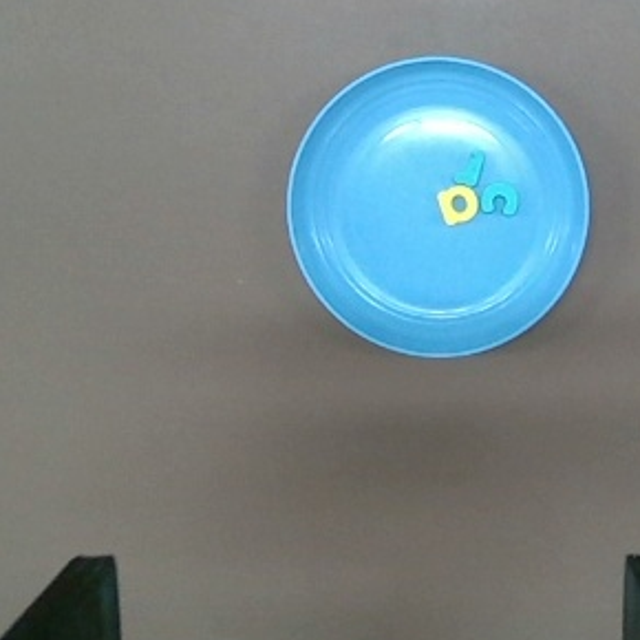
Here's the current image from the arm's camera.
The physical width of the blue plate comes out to 19.6 centimeters.
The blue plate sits 57.3 centimeters from the camera.
